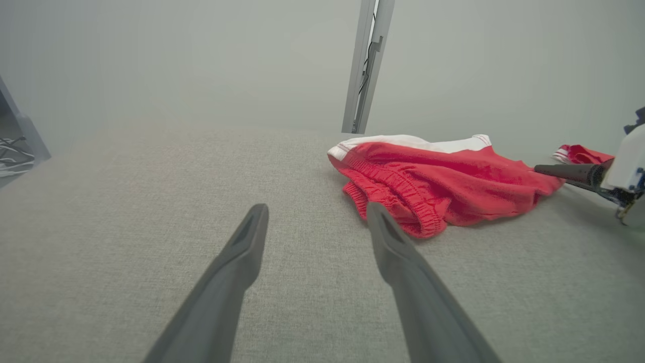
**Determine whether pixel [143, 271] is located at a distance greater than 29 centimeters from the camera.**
no

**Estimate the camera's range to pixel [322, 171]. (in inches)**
12.3 inches

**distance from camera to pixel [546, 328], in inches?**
6.9 inches

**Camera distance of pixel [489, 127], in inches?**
28.7 inches

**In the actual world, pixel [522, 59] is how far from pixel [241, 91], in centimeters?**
73.5 centimeters

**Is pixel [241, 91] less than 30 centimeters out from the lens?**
no

